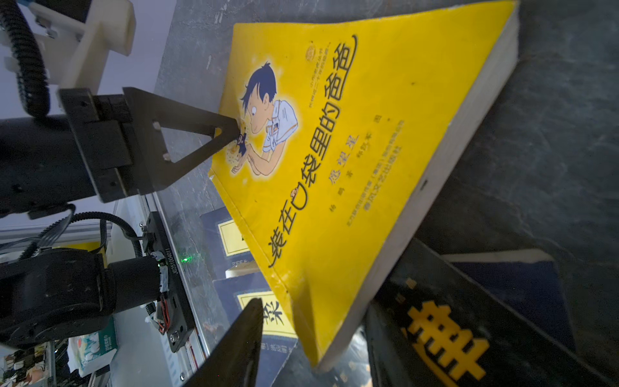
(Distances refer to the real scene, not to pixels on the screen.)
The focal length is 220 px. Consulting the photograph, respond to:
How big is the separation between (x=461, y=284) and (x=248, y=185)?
140 millimetres

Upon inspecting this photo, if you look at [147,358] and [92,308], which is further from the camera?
[147,358]

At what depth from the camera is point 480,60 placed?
6.5cm

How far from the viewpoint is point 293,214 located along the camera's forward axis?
0.12 m

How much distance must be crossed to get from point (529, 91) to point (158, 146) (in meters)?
0.21

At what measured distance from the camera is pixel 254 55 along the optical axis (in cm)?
17.9

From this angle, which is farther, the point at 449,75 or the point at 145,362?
the point at 145,362

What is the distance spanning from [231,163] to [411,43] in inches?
6.33

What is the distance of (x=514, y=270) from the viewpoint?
0.08m

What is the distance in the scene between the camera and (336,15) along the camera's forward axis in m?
0.15

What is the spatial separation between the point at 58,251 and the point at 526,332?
397 millimetres

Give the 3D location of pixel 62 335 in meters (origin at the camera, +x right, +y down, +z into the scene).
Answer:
(-0.260, 0.145, 0.225)

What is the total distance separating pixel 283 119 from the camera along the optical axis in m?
0.14

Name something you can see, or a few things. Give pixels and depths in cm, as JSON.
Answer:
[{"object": "black book", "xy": [469, 318], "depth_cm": 7.6}]

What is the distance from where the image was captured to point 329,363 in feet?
0.32

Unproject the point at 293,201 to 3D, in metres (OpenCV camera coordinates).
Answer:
(-0.011, 0.008, 0.123)

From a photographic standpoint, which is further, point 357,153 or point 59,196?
point 59,196

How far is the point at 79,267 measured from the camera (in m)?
0.25
